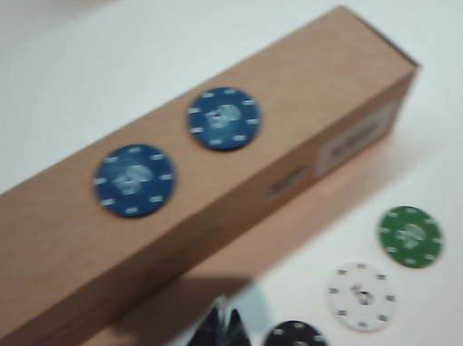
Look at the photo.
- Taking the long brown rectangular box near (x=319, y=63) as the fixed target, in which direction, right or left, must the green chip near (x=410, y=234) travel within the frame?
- left
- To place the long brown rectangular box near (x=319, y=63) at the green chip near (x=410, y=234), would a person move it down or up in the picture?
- down
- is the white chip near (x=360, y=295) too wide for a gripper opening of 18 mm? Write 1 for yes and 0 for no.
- 1
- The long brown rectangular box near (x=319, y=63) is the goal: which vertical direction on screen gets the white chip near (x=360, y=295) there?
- up
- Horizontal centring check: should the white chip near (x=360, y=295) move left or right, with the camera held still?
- left
